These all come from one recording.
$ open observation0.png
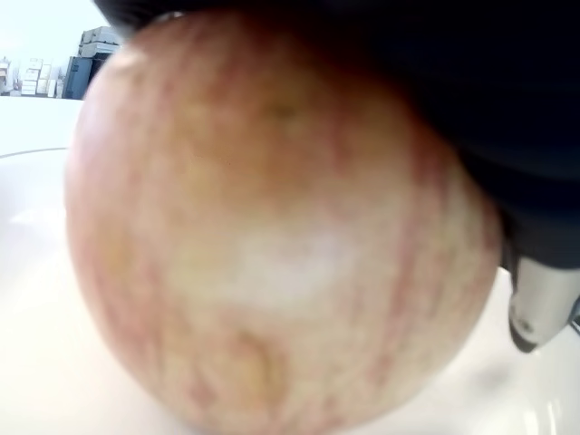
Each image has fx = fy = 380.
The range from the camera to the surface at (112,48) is 3.82 m.
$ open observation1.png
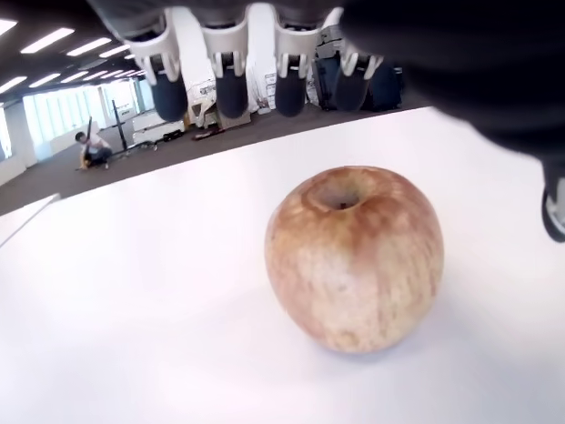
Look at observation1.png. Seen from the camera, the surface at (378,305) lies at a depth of 0.14 m.
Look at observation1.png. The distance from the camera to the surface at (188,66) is 4.98 m.
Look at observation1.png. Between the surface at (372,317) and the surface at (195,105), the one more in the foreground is the surface at (372,317).
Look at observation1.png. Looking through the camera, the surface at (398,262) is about 0.14 m away.
